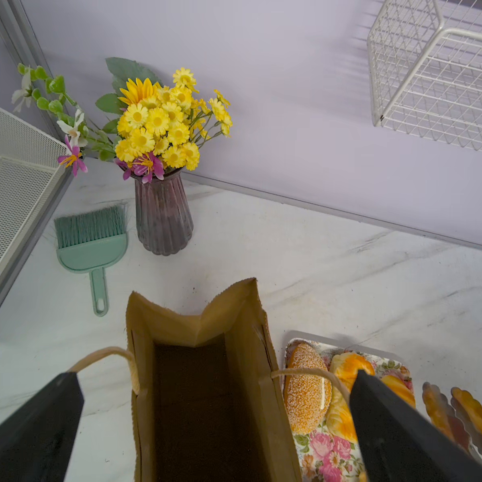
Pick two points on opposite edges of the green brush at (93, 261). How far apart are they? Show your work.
Real size ≈ 18.9 cm
Opposite edges: (88, 213), (99, 316)
Size in the image = √((99 − 88)² + (316 − 213)²) = 104 px
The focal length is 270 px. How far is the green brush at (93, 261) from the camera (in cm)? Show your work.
Depth = focal length × real size ÷ size in the image = 270 × 18.9 ÷ 104 = 49.1 cm
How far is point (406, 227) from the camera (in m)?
0.610
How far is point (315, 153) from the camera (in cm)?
50.8
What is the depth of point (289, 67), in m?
0.396
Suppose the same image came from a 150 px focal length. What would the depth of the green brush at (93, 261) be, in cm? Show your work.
Depth = focal length × real size ÷ size in the image = 150 × 18.9 ÷ 104 = 27.3 cm
